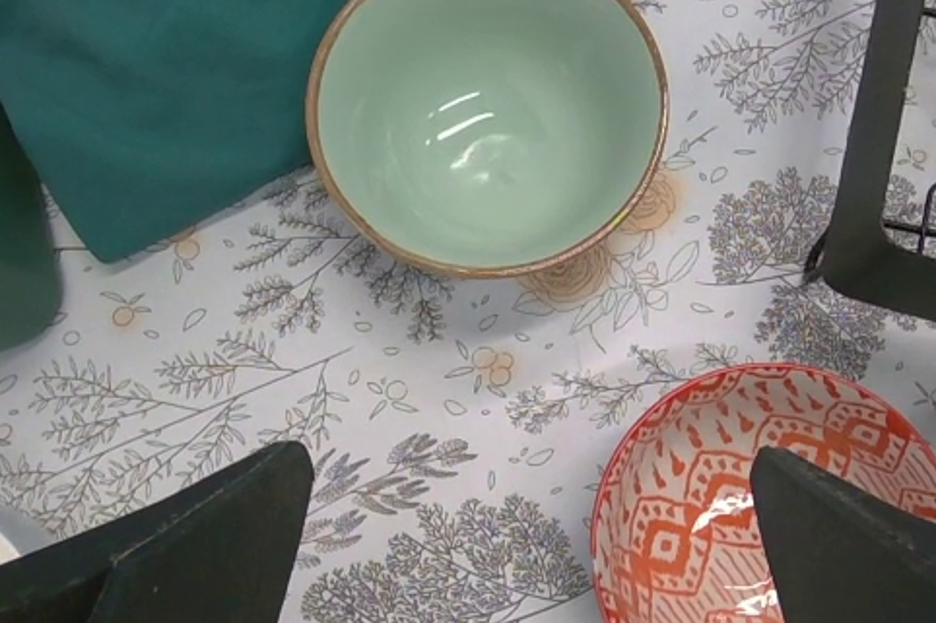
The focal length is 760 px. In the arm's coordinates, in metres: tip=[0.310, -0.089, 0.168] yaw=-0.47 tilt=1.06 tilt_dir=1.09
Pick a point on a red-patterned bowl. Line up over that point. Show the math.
Red-patterned bowl: at (682, 577)
Where the gripper would land: (528, 487)
Gap right in the image ≈ 0.057 m
Gap up in the image ≈ -0.033 m
Image right, in the arm's axes = (cos(yaw), sin(yaw)) = (cos(-0.47), sin(-0.47)) = (0.892, -0.453)
Image up, in the arm's axes = (-sin(yaw), cos(yaw)) = (0.453, 0.892)
Move = gap right × image right + gap up × image up = 0.057 × (0.892, -0.453) + (-0.033) × (0.453, 0.892) = (0.036, -0.055) m
New position = tip + move = (0.310, -0.089) + (0.036, -0.055) = (0.346, -0.144) m
Distance to move = √(0.036² + (-0.055)²) = 0.066 m
Lined up before the move (within 0.02 m)? 0.066 ≥ 0.02, so no
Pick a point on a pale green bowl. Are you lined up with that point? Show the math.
Pale green bowl: at (488, 96)
Where the gripper would land: (528, 487)
Gap right in the image ≈ -0.016 m
Gap up in the image ≈ 0.146 m
Image right, in the arm's axes = (cos(yaw), sin(yaw)) = (cos(-0.47), sin(-0.47)) = (0.892, -0.453)
Image up, in the arm's axes = (-sin(yaw), cos(yaw)) = (0.453, 0.892)
Move = gap right × image right + gap up × image up = -0.016 × (0.892, -0.453) + 0.146 × (0.453, 0.892) = (0.052, 0.137) m
New position = tip + move = (0.310, -0.089) + (0.052, 0.137) = (0.362, 0.048) m
Distance to move = √(0.052² + 0.137²) = 0.147 m
Lined up (within 0.02 m)? 0.147 ≥ 0.02, so no
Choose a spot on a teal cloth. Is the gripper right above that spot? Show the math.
Teal cloth: at (144, 32)
Where the gripper would land: (528, 487)
Gap right in the image ≈ -0.143 m
Gap up in the image ≈ 0.165 m
Image right, in the arm's axes = (cos(yaw), sin(yaw)) = (cos(-0.47), sin(-0.47)) = (0.892, -0.453)
Image up, in the arm's axes = (-sin(yaw), cos(yaw)) = (0.453, 0.892)
Move = gap right × image right + gap up × image up = -0.143 × (0.892, -0.453) + 0.165 × (0.453, 0.892) = (-0.053, 0.212) m
New position = tip + move = (0.310, -0.089) + (-0.053, 0.212) = (0.257, 0.123) m
Distance to move = √((-0.053)² + 0.212²) = 0.219 m
Lined up (within 0.02 m)? 0.219 ≥ 0.02, so no
